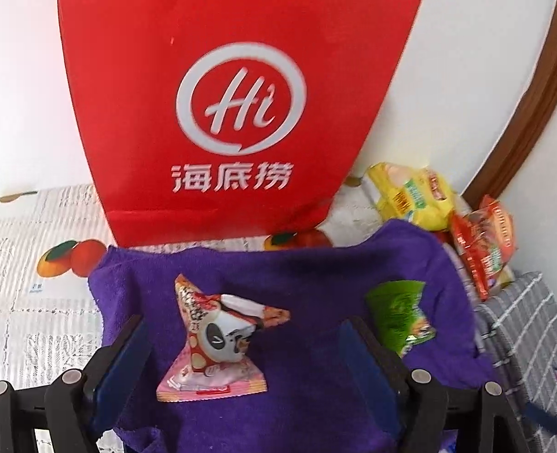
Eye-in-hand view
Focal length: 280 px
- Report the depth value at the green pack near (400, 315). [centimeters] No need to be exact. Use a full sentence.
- From where the picture was taken, the green pack near (400, 315) is about 22 centimeters away.
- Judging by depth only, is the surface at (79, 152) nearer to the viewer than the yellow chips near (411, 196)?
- Yes
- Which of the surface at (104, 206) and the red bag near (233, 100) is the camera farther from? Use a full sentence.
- Of the surface at (104, 206) and the red bag near (233, 100), the camera is farther from the surface at (104, 206).
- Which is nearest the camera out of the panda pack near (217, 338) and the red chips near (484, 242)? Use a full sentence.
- For the panda pack near (217, 338) versus the red chips near (484, 242), closer to the camera is the panda pack.
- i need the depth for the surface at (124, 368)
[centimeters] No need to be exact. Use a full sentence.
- In this image, the depth of the surface at (124, 368) is roughly 7 centimeters.
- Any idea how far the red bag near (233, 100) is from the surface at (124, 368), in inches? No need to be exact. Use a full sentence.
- The straight-line distance between the red bag near (233, 100) and the surface at (124, 368) is 6 inches.
